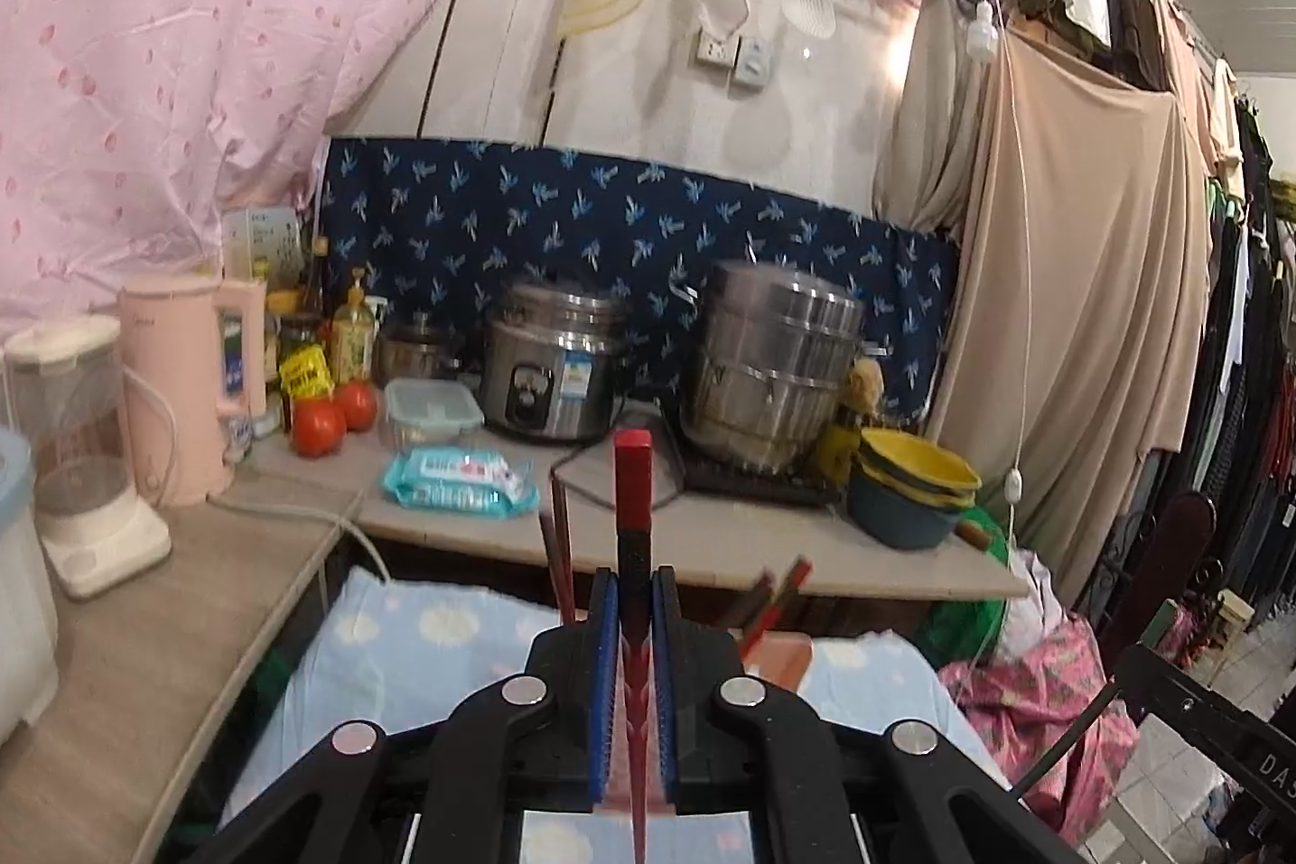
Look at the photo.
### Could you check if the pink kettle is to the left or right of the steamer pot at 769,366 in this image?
left

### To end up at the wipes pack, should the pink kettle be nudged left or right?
right

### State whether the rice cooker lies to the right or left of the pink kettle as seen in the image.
right

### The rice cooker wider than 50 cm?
no

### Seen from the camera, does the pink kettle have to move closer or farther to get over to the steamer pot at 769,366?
farther

